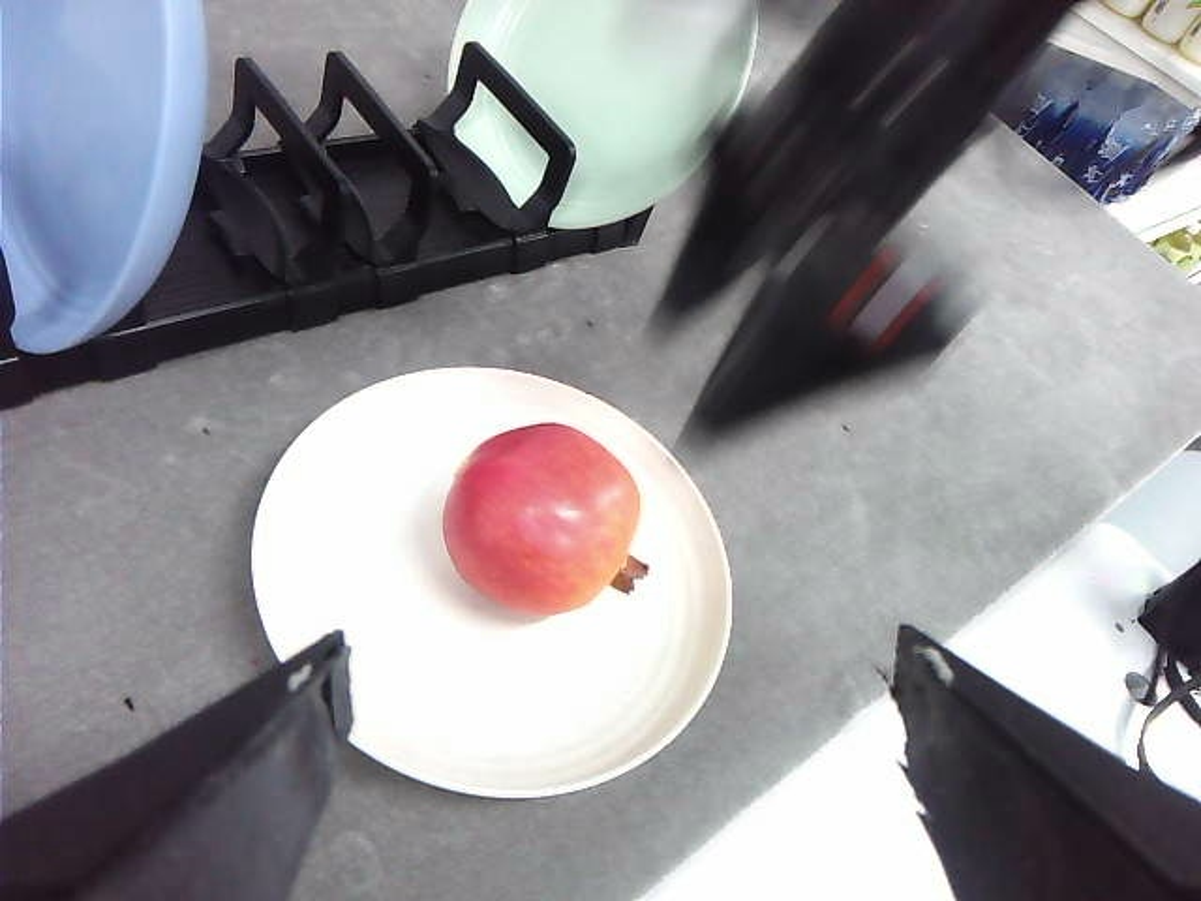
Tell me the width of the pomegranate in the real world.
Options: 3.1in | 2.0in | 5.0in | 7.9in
3.1in
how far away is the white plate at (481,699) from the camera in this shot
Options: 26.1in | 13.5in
13.5in
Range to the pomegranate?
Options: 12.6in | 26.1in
12.6in
